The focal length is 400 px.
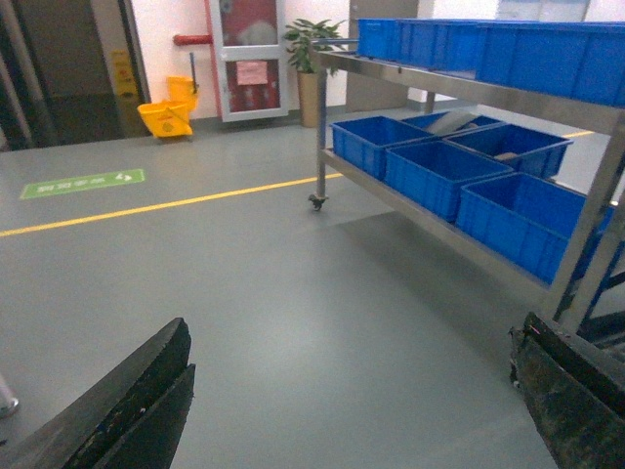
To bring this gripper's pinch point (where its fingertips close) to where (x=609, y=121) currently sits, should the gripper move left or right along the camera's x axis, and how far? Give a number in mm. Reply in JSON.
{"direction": "right", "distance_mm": 633}

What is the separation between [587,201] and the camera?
95.9 centimetres

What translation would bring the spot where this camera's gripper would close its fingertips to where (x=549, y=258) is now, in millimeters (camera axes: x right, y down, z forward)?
(650, 19, 1037)

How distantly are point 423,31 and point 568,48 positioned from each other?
73.0cm

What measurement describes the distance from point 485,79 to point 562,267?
60.1cm

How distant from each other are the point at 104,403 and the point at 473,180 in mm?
1524

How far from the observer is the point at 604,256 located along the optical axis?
93.4 centimetres

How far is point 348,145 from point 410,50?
53.8 cm

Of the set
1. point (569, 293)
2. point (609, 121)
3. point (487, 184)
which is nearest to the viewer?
point (609, 121)

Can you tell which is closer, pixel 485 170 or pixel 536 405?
pixel 536 405

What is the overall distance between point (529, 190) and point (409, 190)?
17.80 inches

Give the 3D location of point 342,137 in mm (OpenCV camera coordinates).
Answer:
(106, -555, 2051)

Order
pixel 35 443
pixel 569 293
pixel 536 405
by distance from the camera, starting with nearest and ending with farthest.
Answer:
pixel 35 443 < pixel 536 405 < pixel 569 293

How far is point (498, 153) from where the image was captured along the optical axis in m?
2.111

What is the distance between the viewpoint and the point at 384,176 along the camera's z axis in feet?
5.997

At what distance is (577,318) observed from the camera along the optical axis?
1.024m

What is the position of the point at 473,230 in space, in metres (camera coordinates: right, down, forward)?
(0.529, -0.049, 1.381)

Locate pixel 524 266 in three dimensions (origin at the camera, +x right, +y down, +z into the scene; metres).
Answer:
(0.631, 0.070, 1.223)

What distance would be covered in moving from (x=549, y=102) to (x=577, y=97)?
0.201ft

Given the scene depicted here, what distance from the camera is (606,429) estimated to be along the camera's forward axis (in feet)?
0.230

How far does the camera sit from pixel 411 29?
1615mm

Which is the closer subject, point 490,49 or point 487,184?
point 490,49

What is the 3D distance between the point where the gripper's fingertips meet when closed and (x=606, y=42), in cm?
111.0

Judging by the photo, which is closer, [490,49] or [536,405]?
[536,405]

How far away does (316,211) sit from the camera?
7.973 ft

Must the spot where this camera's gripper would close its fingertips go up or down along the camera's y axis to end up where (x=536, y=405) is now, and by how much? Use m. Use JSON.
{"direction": "down", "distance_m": 0.027}

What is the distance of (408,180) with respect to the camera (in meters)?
1.644
